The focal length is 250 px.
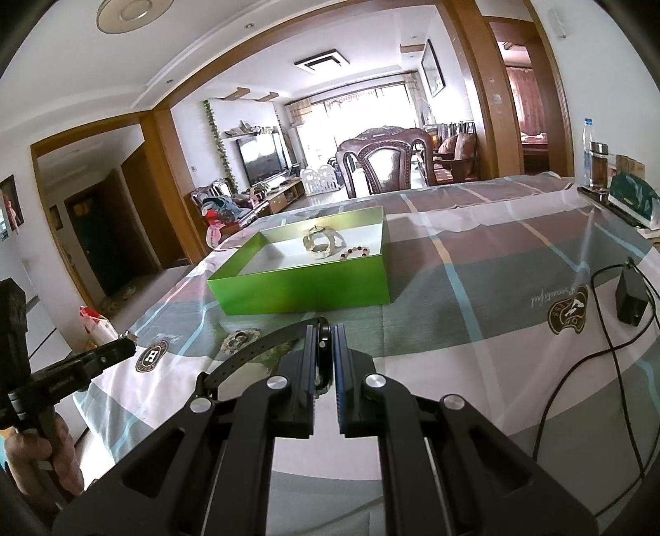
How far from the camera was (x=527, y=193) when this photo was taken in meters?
0.503

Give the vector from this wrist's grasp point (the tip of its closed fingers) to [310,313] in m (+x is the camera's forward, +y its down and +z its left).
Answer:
(0.227, 0.027, 0.024)

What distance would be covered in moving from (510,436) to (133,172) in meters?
4.537

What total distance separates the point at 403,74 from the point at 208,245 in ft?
18.051

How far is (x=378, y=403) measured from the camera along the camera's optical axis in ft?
0.229

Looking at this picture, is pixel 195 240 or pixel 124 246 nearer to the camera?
pixel 195 240

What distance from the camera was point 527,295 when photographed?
0.247 metres

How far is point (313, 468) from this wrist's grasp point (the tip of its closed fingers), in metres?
0.133

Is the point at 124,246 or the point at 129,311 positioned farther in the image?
the point at 124,246

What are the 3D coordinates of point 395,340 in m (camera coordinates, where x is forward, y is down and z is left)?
(0.268, 0.081, -0.077)

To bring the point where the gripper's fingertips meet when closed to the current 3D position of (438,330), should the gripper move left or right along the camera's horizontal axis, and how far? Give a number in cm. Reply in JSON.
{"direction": "right", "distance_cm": 12.4}

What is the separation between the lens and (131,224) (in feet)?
11.085

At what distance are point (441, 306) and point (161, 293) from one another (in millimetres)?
3459

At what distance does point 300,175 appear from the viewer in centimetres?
540.6

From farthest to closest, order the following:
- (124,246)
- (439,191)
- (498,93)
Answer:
(124,246) > (498,93) > (439,191)

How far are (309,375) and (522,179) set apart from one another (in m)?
0.900

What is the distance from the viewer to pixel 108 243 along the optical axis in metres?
3.355

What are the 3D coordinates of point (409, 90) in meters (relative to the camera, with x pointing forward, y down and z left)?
(4.561, -4.082, -1.903)

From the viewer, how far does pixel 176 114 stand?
2.712 meters

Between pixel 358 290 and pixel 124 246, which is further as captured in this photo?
pixel 124 246

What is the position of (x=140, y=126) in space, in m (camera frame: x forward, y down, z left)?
(2.469, -2.028, 2.652)

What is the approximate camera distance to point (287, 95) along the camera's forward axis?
4.883 m

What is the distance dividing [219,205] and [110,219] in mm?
2619

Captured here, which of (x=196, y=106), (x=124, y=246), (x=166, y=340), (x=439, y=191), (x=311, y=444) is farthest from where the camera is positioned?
(x=124, y=246)

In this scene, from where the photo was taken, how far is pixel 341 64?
11.532 ft

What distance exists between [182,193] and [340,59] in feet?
11.097

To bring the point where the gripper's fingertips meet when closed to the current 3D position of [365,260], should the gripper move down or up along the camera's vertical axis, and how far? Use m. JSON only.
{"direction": "up", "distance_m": 0.046}
